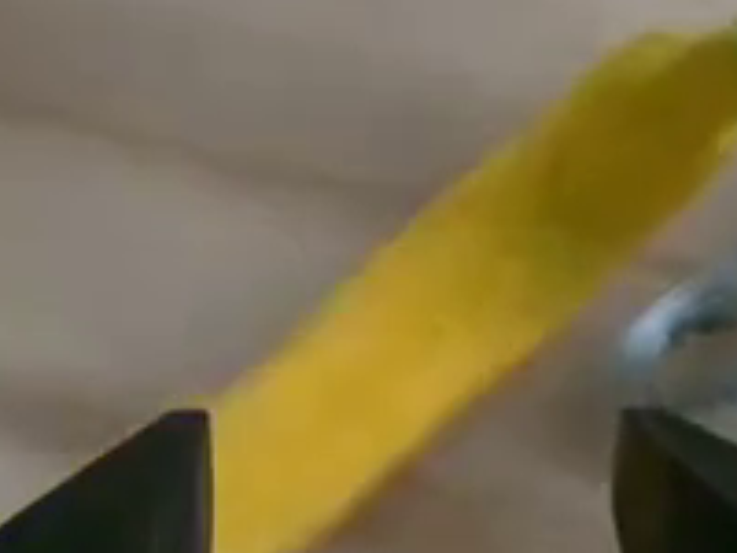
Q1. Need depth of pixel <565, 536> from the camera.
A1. It's 26.4 centimetres away.

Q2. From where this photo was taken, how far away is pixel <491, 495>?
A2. I'd say 26.4 centimetres.

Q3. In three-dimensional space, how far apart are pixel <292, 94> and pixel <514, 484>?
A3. That's roughly 9.9 centimetres.

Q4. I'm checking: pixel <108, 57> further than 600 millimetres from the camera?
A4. No

